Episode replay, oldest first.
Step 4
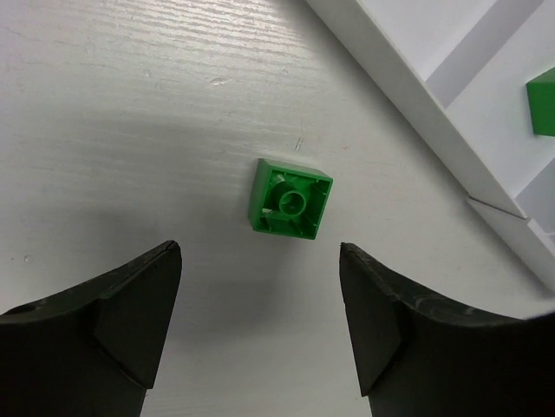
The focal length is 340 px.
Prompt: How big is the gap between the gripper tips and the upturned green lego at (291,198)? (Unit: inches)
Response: 1.2

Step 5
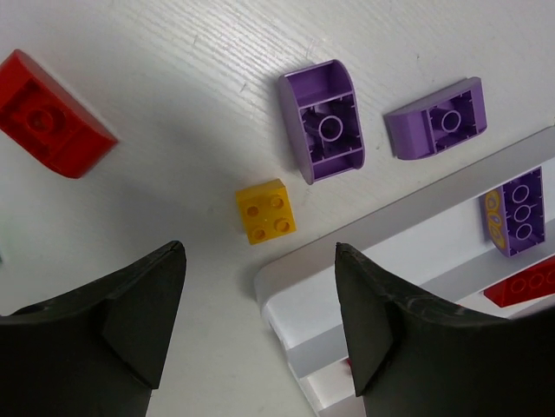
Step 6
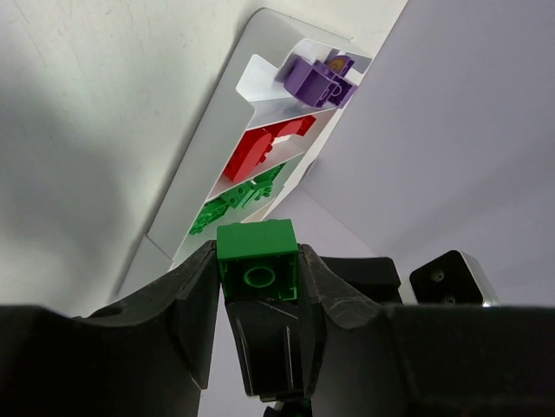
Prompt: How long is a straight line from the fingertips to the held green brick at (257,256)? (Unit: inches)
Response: 0.7

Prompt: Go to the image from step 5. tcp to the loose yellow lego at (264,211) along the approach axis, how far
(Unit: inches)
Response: 2.1

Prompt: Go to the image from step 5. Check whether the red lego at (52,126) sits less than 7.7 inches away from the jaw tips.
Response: yes

